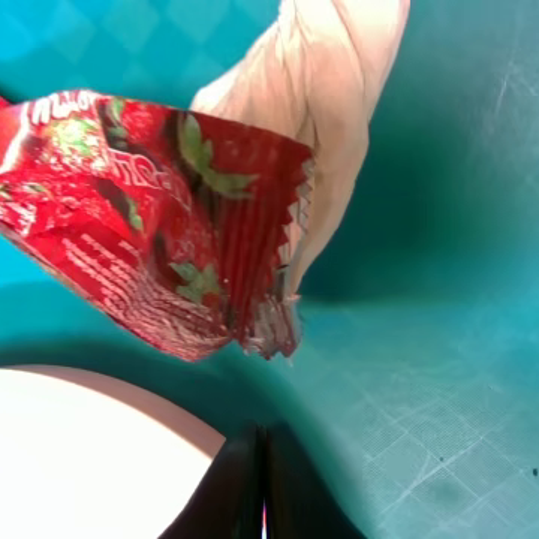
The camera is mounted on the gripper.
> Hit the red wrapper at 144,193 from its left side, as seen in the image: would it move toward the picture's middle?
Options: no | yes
yes
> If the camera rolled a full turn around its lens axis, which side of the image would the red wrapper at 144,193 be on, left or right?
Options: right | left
left
